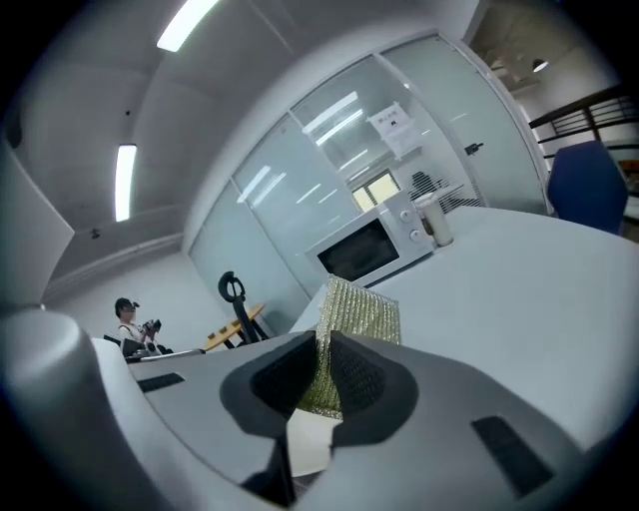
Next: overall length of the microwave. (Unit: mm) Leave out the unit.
388

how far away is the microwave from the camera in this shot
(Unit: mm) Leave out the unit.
475

